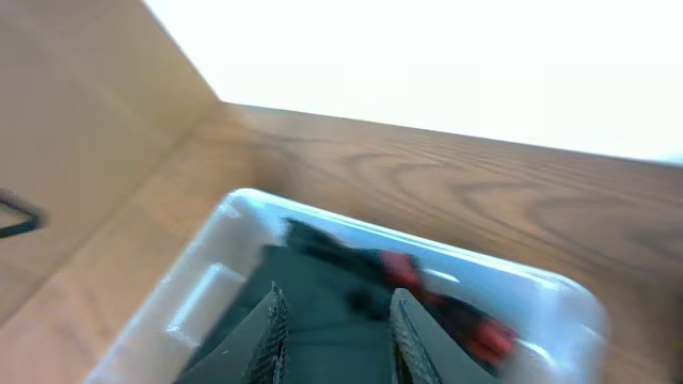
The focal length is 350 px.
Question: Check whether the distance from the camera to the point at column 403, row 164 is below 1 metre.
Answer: yes

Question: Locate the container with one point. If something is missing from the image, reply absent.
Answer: column 204, row 299

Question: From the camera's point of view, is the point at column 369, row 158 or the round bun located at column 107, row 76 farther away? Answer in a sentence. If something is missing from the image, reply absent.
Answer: absent

